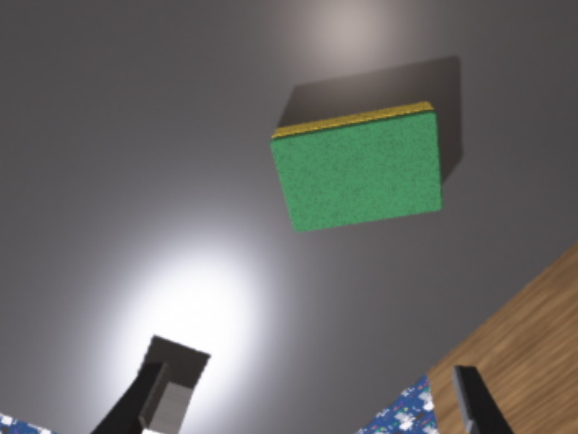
Is the sponge @ column 361, row 167 or the block @ column 164, row 426 the nearer one?
the sponge
Is the point at column 171, row 123 or the point at column 482, row 4 the nearer one?
the point at column 482, row 4
Is the point at column 474, row 72 or the point at column 251, row 328 the nearer one?
the point at column 474, row 72
Is the point at column 505, row 328 or the point at column 490, row 272 the nearer one?
the point at column 490, row 272
Has the point at column 493, row 22 got more than 6 in of space between it and the camera? Return a boolean.
true
